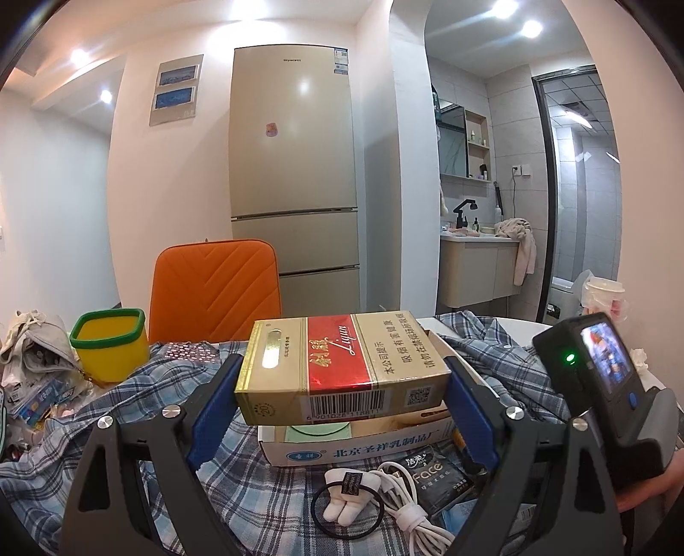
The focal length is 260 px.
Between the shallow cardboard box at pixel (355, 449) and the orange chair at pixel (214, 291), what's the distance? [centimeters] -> roughly 45.9 cm
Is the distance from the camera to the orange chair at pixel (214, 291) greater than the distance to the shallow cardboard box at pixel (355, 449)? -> yep
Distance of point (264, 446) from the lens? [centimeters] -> roughly 18.8 cm
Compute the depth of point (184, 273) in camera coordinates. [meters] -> roughly 0.531 m
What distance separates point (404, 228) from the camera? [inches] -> roughly 48.4 in
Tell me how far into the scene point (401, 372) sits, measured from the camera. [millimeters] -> roughly 97 mm
